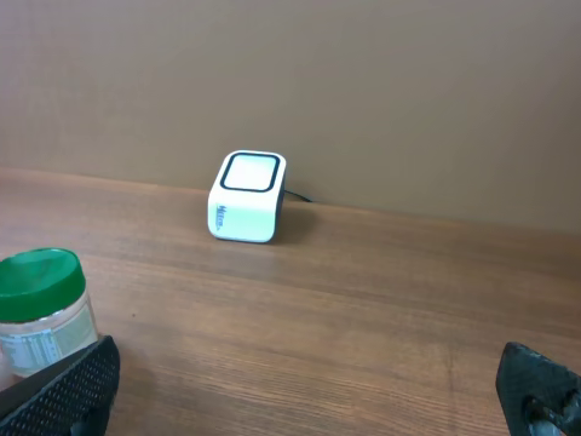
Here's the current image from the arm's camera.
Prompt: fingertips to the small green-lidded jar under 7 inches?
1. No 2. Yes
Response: 1. No

